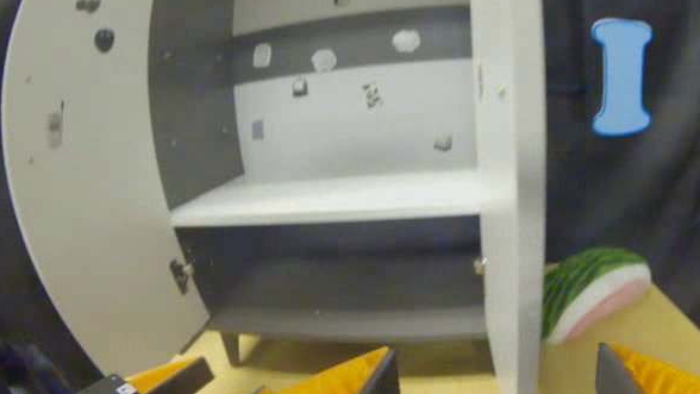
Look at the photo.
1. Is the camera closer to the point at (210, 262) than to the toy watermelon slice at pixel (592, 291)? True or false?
False
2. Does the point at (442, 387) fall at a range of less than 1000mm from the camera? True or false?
True
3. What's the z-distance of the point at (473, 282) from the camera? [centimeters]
60.3cm
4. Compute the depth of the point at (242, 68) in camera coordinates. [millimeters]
733mm
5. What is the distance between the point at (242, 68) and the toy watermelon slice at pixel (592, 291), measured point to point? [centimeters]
82.6cm
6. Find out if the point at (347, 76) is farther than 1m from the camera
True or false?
False
